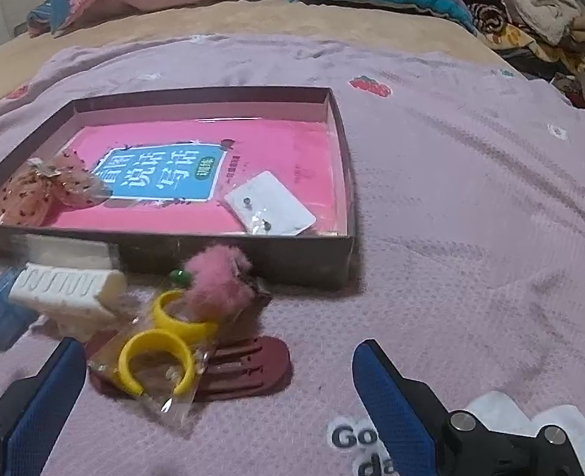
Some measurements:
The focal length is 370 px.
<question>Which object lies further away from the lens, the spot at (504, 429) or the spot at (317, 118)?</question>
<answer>the spot at (317, 118)</answer>
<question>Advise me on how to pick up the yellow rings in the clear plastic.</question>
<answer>Pinch the rings gently through the plastic and lift slowly, so the slippery wrapping doesn't slide or drag nearby items along.</answer>
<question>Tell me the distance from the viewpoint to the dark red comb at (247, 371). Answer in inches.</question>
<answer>7.0 inches</answer>
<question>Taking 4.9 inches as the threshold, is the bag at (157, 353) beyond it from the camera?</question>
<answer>yep</answer>
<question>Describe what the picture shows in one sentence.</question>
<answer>A gripper's dark fingers reach over a light purple cloth where an open box with a pink inside sits beside small items, including yellow rings in clear plastic, a fuzzy pink item, a white claw-like object and a dark red object.</answer>
